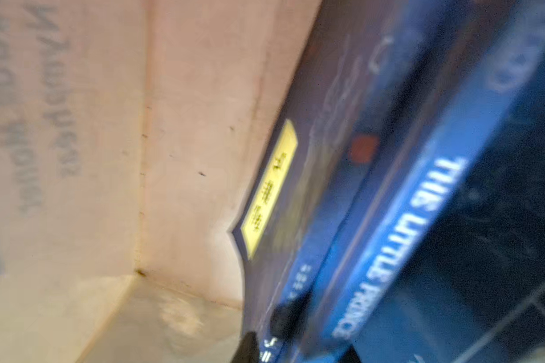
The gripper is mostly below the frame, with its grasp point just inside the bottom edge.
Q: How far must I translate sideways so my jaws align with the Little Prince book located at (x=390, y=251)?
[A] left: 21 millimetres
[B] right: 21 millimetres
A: [B]
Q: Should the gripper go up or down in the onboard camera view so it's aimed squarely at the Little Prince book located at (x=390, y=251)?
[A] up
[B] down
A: [A]
